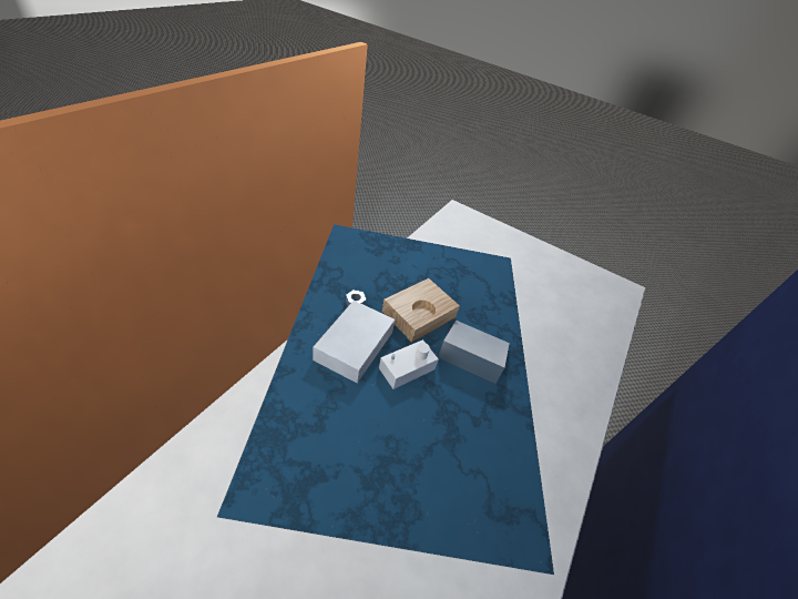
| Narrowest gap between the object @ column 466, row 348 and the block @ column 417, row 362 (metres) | 0.020 |
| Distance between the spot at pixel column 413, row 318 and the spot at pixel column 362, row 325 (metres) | 0.093 |
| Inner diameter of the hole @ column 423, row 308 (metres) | 0.043 |
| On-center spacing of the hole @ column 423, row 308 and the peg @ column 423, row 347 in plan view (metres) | 0.102 |
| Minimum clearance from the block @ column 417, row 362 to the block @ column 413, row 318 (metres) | 0.021 |
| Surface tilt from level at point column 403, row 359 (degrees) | 0 |
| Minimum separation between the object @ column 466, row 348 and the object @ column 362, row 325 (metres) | 0.091 |
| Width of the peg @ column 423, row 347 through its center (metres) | 0.020 |
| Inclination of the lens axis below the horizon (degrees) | 44 |
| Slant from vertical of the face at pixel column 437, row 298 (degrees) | 89 |
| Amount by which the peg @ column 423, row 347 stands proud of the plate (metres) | 0.019 |
